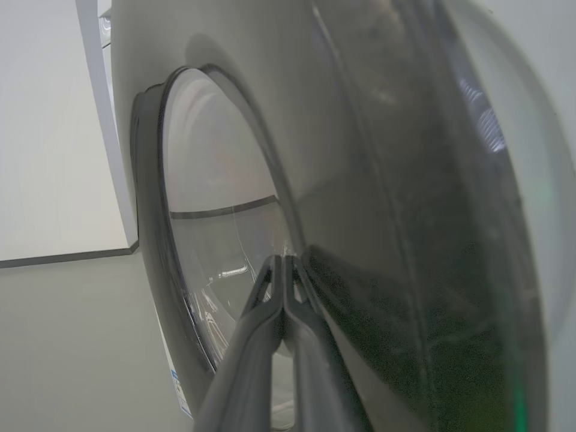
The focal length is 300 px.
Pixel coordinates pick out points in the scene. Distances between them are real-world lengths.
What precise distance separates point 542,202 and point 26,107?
145.4cm

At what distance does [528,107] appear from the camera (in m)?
0.15

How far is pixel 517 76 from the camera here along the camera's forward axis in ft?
0.49

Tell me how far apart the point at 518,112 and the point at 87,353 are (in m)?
0.99

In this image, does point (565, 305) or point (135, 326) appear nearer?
point (565, 305)

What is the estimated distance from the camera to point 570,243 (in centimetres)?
15.7

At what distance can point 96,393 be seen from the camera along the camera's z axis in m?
0.64

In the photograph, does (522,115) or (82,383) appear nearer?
(522,115)

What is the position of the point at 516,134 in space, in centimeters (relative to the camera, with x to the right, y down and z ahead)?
(12.1, -4.3, 15.9)

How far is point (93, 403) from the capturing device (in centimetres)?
61.2

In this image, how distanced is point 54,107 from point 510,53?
1.37m

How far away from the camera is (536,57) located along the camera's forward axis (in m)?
0.14

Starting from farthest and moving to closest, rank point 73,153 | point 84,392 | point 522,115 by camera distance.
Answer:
point 73,153, point 84,392, point 522,115

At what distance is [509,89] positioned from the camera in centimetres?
15.4

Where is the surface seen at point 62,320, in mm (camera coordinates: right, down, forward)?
(-729, 340, 902)

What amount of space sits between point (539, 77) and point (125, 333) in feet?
3.25

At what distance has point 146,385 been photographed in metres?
0.66

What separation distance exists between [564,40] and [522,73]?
2.0 cm

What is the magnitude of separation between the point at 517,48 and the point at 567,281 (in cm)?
12.5

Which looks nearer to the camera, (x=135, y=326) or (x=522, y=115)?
(x=522, y=115)

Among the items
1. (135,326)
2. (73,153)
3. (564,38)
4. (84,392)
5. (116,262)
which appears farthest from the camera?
(116,262)

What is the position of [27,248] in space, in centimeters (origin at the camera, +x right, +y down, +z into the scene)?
(-106.4, 13.5, 112.8)

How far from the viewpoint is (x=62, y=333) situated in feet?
2.75
